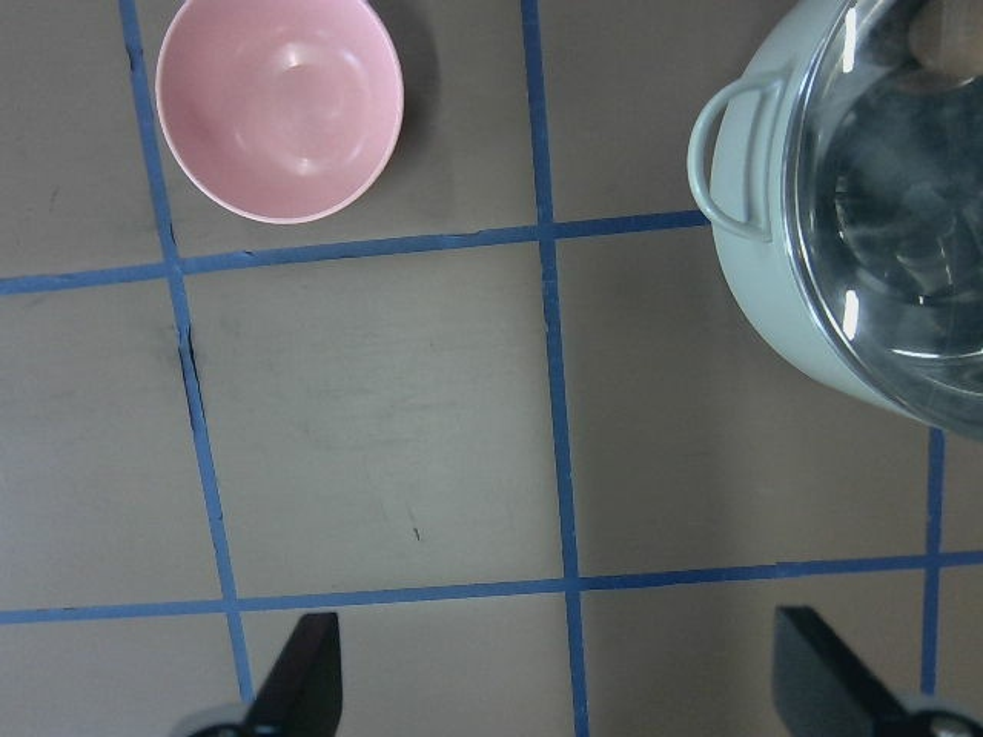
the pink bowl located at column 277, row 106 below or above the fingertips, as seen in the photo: above
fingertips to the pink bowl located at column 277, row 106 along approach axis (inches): 11.1
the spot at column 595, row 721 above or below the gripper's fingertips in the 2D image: below
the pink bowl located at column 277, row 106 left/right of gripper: left
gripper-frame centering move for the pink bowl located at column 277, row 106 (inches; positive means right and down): [-5.6, -7.3]
